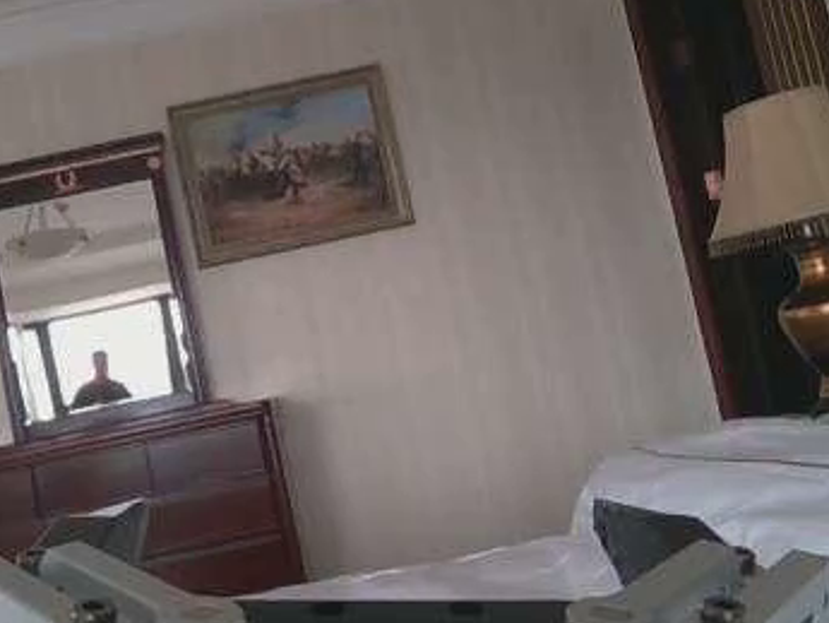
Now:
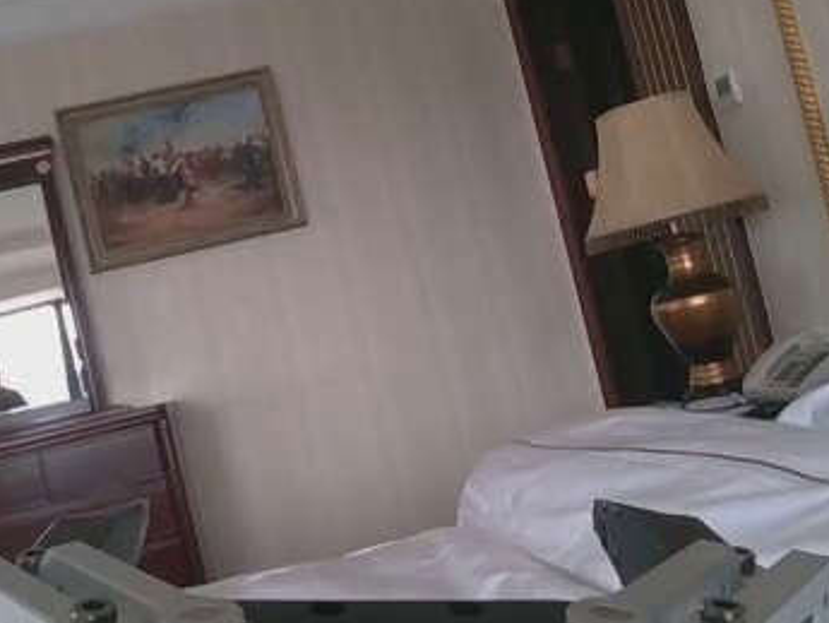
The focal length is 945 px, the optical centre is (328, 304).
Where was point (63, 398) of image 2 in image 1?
[168, 391]
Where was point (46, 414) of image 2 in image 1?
[152, 407]
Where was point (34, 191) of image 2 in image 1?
[145, 186]
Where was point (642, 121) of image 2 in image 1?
[771, 118]
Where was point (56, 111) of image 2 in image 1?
[168, 108]
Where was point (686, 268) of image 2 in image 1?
[818, 273]
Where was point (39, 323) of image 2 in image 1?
[147, 317]
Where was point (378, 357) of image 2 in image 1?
[483, 359]
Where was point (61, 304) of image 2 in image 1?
[168, 298]
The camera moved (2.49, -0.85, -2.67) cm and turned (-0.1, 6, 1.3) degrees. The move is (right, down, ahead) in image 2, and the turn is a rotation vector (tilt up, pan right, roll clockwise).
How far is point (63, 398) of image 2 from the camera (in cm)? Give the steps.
In image 1: (168, 391)
Lens distortion: small
Without the rotation = (168, 391) rotated by (0.1, -6, -1.3) degrees = (66, 396)
Shift in x = 66 - 63 = 3 px, too small to triangulate
Depth ≈ 329.5 cm
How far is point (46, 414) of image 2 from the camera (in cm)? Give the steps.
In image 1: (152, 407)
Lens distortion: small
Without the rotation = (152, 407) rotated by (0.1, -6, -1.3) degrees = (50, 413)
Shift in x = 50 - 46 = 4 px, too small to triangulate
Depth ≈ 328.0 cm
